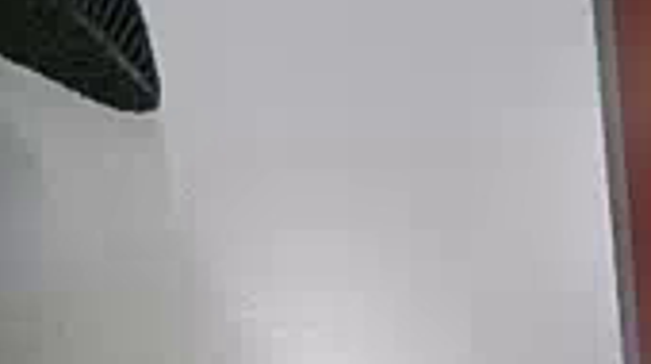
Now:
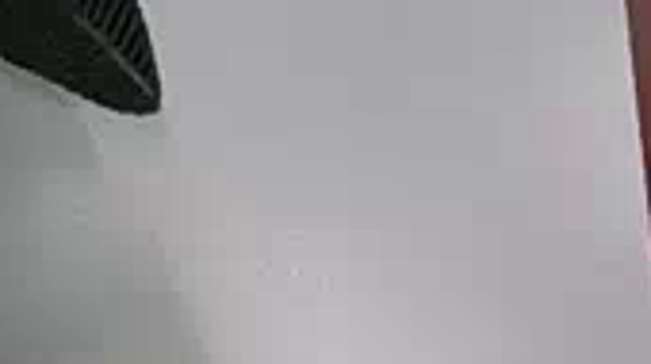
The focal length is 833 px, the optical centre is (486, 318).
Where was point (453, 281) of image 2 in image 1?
[408, 349]
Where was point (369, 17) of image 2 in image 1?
[332, 90]
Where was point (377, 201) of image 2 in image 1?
[331, 268]
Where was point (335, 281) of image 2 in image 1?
[283, 346]
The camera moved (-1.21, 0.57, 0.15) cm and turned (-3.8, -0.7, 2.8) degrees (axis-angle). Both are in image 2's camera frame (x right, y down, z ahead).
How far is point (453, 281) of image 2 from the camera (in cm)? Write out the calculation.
Same point in image 1: (408, 349)
Lens distortion: small
Without the rotation = (408, 349) rotated by (3.8, 0.7, -2.8) degrees = (419, 297)
Shift in x = 419 - 453 = -34 px
Pixels from centre = 419 - 486 = -67 px
Depth = (focal length * move right - pixels from centre * move ahead) / shift = (833 * (-1.21) - (-67) * 0.15) / (-34) = (-1007.93 - (-10.05)) / (-34) = -997.88 / (-34) = 29.3 cm
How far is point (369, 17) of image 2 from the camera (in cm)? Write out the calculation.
Same point in image 1: (332, 90)
Lens distortion: small
Without the rotation = (332, 90) rotated by (3.8, 0.7, -2.8) degrees = (327, 38)
Shift in x = 327 - 369 = -42 px
Pixels from centre = 327 - 486 = -159 px
Depth = (focal length * move right - pixels from centre * move ahead) / shift = (833 * (-1.21) - (-159) * 0.15) / (-42) = (-1007.93 - (-23.85)) / (-42) = -984.08 / (-42) = 23.4 cm
